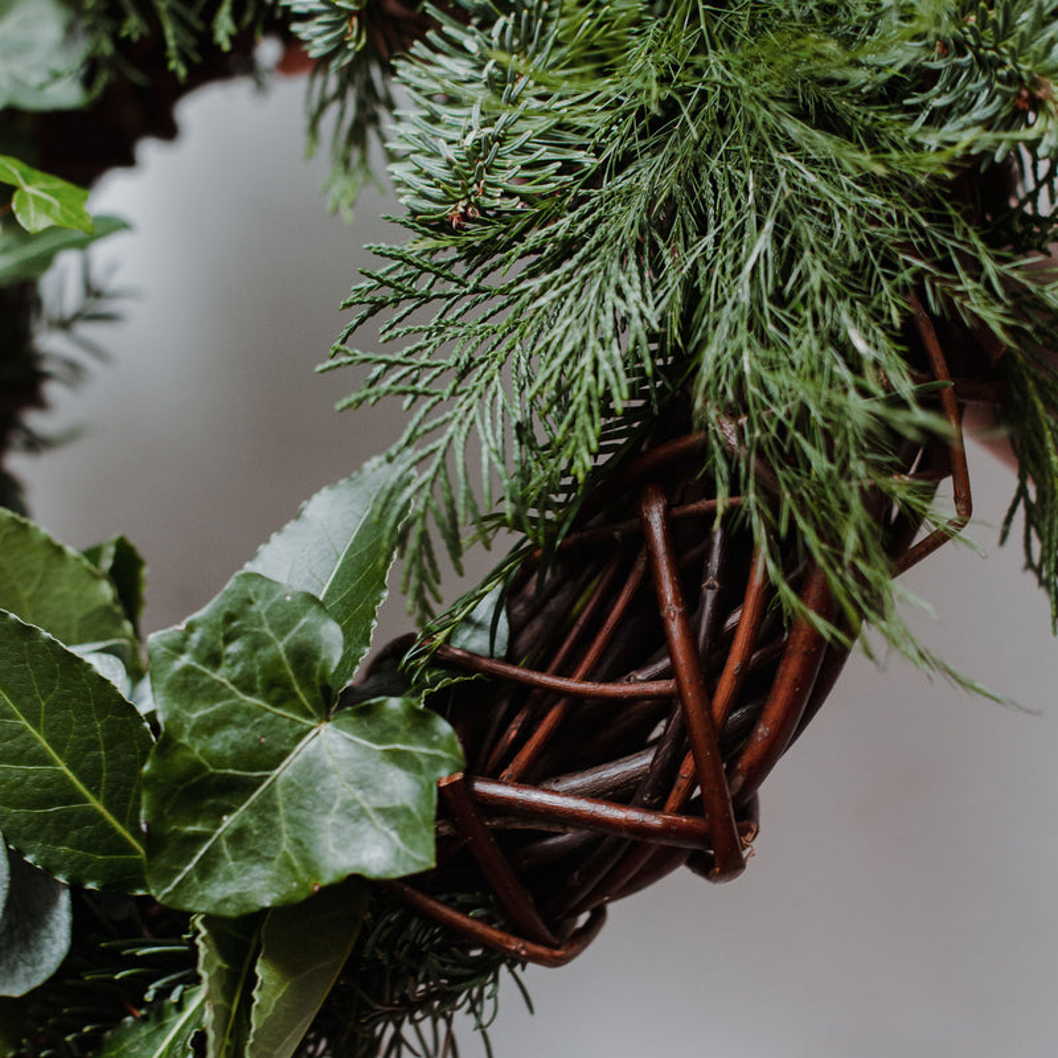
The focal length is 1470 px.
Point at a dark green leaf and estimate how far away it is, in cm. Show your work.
Pixel: (279, 761)
Endpoints: (205, 610), (337, 880)
Size in pixels = sqrt((337 - 205)**2 + (880 - 610)**2) = 301 px
Actual size ~ 5.8 cm
Distance = focal length * actual size / size in pixels = 1470 * 5.8 / 301 = 28.3 cm
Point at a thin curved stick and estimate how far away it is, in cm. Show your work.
Pixel: (691, 689)
Endpoints: (648, 486), (733, 877)
Size in pixels = sqrt((733 - 648)**2 + (877 - 486)**2) = 400 px
Actual size ~ 7.6 cm
Distance = focal length * actual size / size in pixels = 1470 * 7.6 / 400 = 27.9 cm
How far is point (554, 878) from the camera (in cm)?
30.7
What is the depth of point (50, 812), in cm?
30.4
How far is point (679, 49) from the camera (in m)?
0.291
